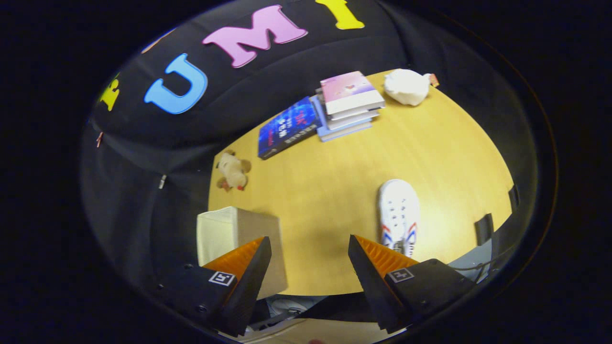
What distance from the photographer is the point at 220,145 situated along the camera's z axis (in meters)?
0.85

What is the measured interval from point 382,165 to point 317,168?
0.18m

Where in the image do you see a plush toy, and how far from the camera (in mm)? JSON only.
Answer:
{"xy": [233, 171], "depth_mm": 569}

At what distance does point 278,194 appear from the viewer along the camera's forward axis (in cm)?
48.4

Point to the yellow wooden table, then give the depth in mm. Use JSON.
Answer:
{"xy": [334, 200], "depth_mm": 386}

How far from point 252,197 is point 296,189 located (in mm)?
188

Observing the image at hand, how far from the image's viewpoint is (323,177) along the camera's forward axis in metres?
0.43

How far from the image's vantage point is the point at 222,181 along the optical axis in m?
0.56

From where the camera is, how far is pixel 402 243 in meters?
0.22

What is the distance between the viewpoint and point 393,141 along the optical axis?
370 millimetres

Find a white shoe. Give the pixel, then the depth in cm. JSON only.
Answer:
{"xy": [399, 215], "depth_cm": 24.5}

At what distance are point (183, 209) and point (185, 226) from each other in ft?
0.46

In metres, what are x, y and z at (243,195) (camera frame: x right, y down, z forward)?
(-0.262, 0.076, 0.566)

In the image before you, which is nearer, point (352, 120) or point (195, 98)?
point (352, 120)

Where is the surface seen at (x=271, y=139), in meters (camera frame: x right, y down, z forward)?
(-0.144, -0.163, 0.546)

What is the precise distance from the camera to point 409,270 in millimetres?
63

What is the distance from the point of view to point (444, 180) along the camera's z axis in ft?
0.86

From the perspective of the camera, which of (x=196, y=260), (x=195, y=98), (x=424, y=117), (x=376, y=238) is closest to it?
(x=376, y=238)

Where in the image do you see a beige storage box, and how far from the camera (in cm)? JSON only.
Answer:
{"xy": [239, 239], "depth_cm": 27.5}

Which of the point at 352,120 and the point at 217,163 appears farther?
the point at 217,163

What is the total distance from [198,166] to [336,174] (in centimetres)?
105.0
